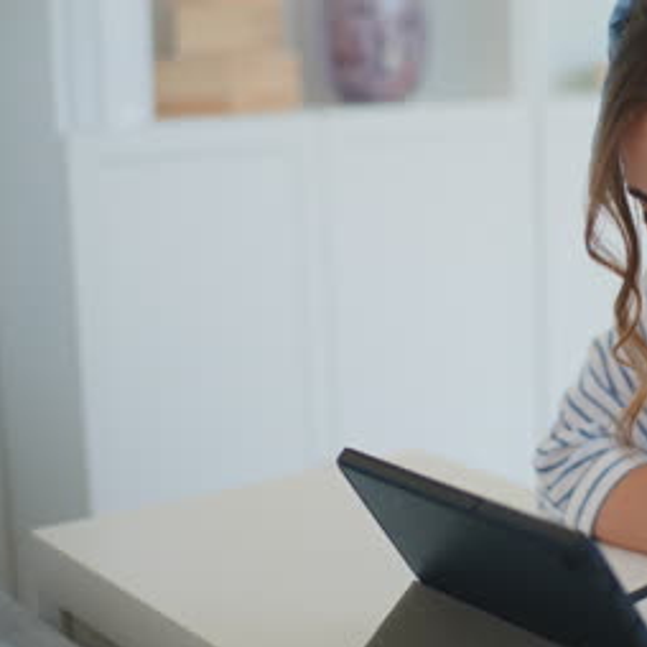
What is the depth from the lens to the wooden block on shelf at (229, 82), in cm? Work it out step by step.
Edges: (155, 90), (302, 78)
Real span across the view ≈ 25.8 cm
Span in pixels = √((302 − 155)² + (90 − 78)²) = 147 px
Focal length ≈ 1610 px
Distance = focal length × real span / span in pixels = 1610 × 25.8 / 147 = 282.6 cm
